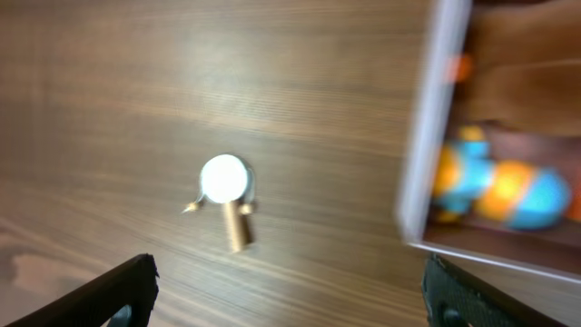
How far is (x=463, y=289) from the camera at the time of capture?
7.3 cm

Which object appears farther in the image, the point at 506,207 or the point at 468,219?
the point at 468,219

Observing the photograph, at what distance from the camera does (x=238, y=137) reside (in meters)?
0.315

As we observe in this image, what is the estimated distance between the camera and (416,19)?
0.263m

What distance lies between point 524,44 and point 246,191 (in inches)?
10.13

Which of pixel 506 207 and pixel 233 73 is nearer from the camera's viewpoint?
pixel 506 207

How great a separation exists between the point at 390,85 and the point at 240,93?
0.151 metres

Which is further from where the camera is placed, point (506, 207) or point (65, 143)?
point (65, 143)

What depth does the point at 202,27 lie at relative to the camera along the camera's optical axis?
0.318 m

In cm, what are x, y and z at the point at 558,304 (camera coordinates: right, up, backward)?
(22.8, -12.0, -24.9)

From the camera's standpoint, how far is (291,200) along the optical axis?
305 mm

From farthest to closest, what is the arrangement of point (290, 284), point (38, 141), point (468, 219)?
1. point (38, 141)
2. point (290, 284)
3. point (468, 219)

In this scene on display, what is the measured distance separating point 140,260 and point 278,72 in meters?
0.247

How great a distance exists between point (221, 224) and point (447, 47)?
0.879 ft

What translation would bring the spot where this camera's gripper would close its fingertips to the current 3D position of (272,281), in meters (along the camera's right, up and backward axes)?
(-0.019, -0.092, -0.222)

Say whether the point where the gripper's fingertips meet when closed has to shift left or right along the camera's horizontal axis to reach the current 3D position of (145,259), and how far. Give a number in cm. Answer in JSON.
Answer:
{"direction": "left", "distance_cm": 4.3}

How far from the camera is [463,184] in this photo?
0.743 feet

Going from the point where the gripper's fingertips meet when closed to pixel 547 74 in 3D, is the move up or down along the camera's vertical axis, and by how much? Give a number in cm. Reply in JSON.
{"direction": "up", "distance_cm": 8.8}

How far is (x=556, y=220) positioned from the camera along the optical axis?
9.47 inches

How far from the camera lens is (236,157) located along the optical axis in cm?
31.7

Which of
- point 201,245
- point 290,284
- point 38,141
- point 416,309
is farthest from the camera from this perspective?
point 38,141

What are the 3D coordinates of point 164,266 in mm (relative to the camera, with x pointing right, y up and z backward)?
(-152, -123, -352)

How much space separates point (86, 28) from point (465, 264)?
0.494 metres

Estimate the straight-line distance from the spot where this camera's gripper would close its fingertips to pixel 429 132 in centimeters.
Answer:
15.2

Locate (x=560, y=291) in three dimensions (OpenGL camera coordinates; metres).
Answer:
(0.228, -0.108, -0.248)

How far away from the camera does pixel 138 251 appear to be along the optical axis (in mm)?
362

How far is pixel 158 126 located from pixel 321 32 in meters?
0.210
